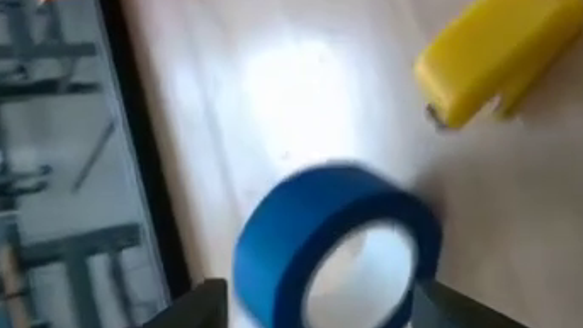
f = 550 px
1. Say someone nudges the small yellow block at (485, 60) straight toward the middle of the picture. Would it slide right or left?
left
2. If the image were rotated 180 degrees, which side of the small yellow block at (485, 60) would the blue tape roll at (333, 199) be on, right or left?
right
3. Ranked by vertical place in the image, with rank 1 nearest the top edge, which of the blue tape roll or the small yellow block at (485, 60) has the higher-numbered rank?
the blue tape roll
